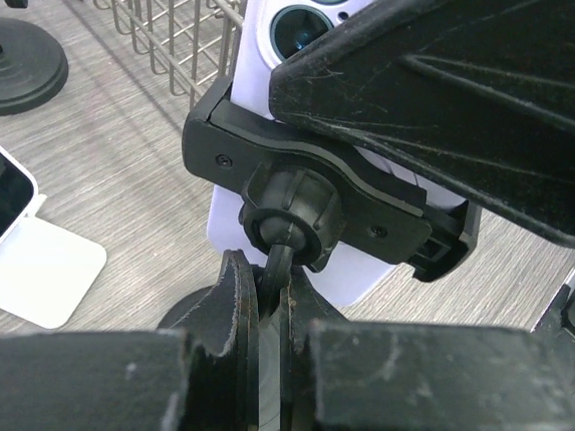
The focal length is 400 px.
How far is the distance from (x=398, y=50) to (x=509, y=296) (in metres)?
0.347

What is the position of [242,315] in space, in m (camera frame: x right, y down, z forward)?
(-0.010, 0.022, 0.088)

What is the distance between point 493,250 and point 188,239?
285 mm

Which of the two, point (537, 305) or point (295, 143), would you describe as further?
point (537, 305)

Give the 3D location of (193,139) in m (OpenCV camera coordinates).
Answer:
(-0.029, -0.023, 0.120)

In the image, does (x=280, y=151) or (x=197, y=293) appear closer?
(x=280, y=151)

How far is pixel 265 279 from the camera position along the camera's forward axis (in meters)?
0.117

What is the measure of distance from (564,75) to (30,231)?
31.9 centimetres

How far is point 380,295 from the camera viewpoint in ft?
1.081

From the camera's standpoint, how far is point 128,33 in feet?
1.340

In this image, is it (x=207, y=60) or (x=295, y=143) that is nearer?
(x=295, y=143)

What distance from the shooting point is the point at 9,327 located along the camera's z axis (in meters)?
0.254

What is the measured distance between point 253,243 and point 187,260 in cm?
19.0

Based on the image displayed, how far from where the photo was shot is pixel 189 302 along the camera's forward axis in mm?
282

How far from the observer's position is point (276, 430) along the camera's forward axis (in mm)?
255

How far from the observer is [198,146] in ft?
0.400

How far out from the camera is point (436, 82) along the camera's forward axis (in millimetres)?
81

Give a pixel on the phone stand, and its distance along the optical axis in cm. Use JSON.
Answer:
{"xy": [291, 201], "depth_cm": 11.1}
